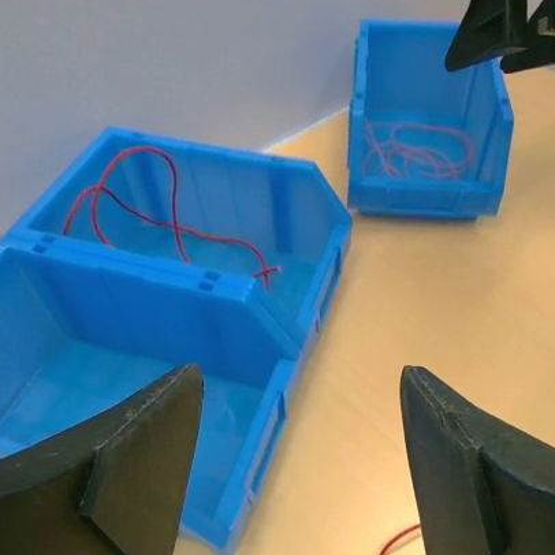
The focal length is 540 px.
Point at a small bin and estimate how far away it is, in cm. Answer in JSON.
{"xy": [41, 339], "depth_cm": 44.9}
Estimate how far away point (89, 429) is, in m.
0.097
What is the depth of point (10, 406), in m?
0.430
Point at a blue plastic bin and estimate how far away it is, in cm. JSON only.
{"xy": [431, 127], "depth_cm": 67.3}
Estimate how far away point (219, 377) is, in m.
0.449
